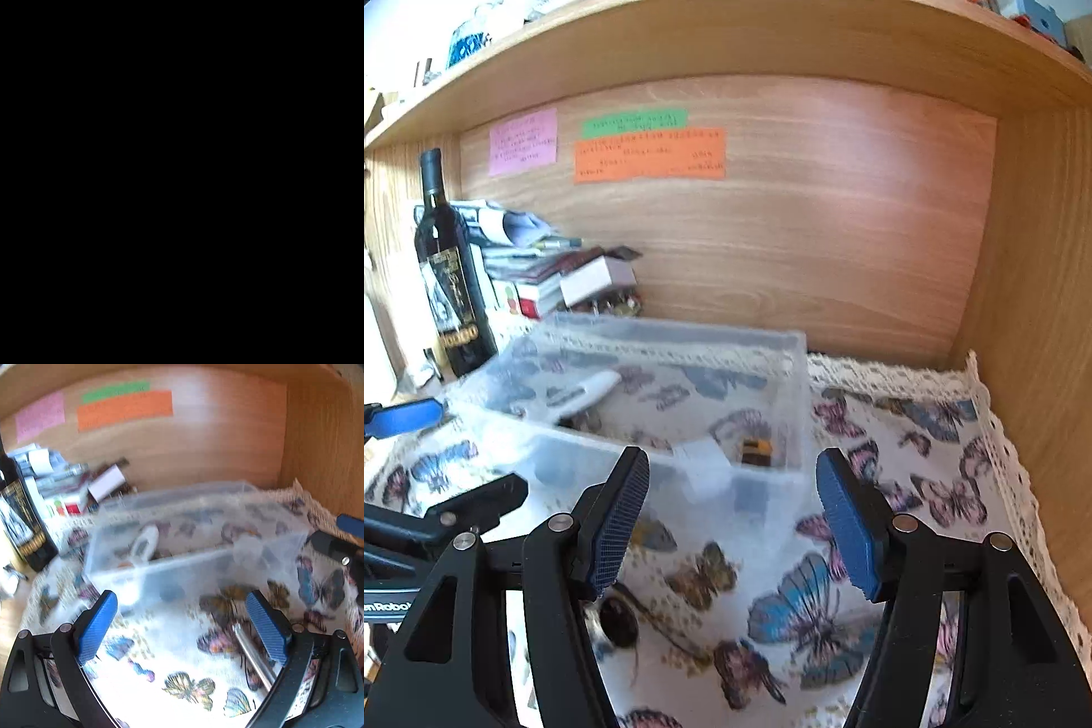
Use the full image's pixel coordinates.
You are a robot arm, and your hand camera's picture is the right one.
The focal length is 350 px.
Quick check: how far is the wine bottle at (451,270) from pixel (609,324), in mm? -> The straight-line distance between the wine bottle at (451,270) and pixel (609,324) is 204 mm.
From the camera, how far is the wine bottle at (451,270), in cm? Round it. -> The wine bottle at (451,270) appears at a camera distance of 28 cm.
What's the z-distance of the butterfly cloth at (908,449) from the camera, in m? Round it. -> The butterfly cloth at (908,449) sits 0.27 m from the camera.
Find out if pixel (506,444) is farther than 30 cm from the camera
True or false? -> False
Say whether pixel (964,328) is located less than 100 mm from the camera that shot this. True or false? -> False
